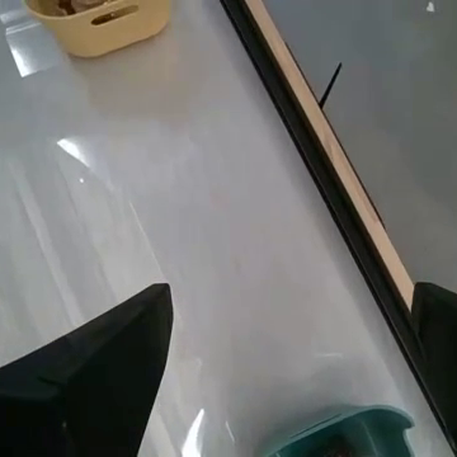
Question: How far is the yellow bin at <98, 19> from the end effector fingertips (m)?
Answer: 0.395 m

